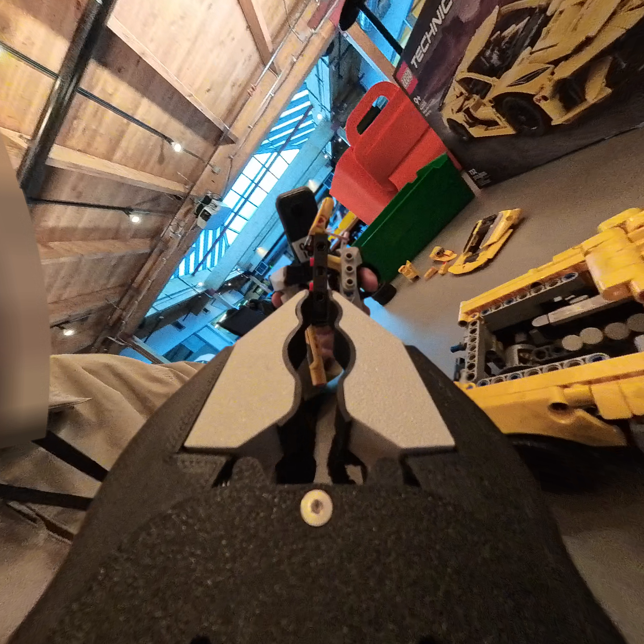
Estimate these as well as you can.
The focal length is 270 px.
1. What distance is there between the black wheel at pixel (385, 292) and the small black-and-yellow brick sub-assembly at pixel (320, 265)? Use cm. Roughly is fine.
39
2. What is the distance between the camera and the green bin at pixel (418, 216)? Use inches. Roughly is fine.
21
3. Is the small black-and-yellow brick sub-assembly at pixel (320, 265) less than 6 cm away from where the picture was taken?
No.
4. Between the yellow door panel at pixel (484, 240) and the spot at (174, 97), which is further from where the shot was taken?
spot at (174, 97)
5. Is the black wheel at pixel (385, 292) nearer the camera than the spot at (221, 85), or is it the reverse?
black wheel at pixel (385, 292)
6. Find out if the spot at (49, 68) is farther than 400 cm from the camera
No.
